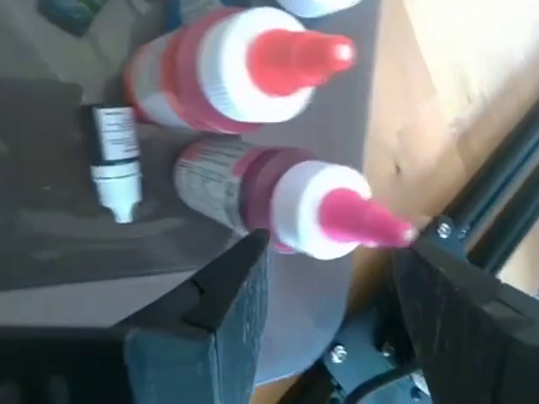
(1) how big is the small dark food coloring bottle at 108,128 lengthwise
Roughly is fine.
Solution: Somewhere around 5 centimeters.
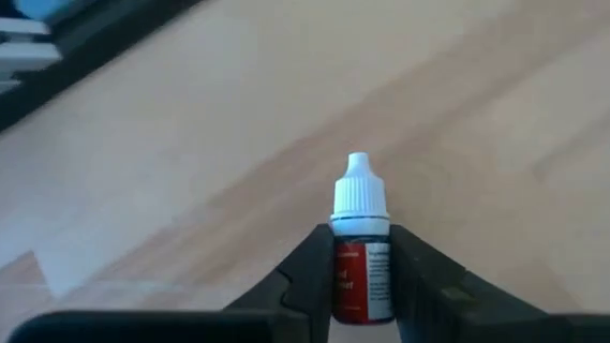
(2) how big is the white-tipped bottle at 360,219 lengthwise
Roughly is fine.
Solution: Somewhere around 5 centimeters.
